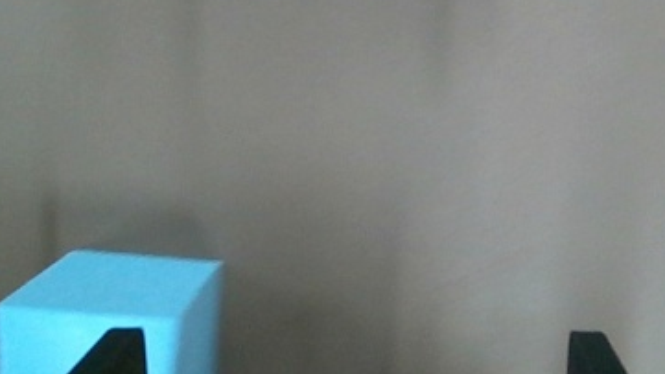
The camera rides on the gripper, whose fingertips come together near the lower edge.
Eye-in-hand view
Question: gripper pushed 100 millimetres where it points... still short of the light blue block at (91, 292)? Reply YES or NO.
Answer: NO

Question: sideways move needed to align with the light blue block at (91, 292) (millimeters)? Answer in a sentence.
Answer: Compared with the fingertips, the light blue block at (91, 292) sits off to the side by 96 millimetres left.

